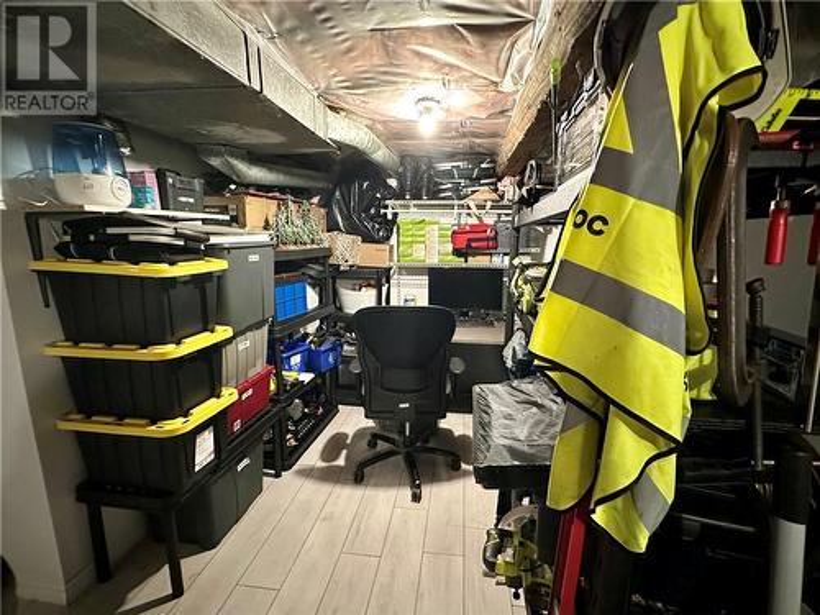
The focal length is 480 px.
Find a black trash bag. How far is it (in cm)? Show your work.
Pixel: (361, 204)
Opposite edges: (358, 163), (366, 241)
Apparent size = √((366 − 358)² + (241 − 163)²) = 78 px
True size ≈ 61.6 cm
Depth = focal length × true size ÷ apparent size = 480 × 61.6 ÷ 78 = 379.1 cm
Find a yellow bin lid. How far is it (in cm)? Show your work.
Pixel: (128, 268)
Opposite edges: (28, 266), (227, 268)
Apparent size = √((227 − 28)² + (268 − 266)²) = 199 px
True size ≈ 65.7 cm
Depth = focal length × true size ÷ apparent size = 480 × 65.7 ÷ 199 = 158.5 cm
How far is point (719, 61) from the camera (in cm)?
81.6
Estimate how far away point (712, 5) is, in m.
0.808
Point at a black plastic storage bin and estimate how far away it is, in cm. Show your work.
Pixel: (133, 299)
Opposite edges: (54, 299), (217, 302)
Apparent size = √((217 − 54)² + (302 − 299)²) = 163 px
True size ≈ 56.0 cm
Depth = focal length × true size ÷ apparent size = 480 × 56.0 ÷ 163 = 164.9 cm
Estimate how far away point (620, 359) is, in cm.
84.4
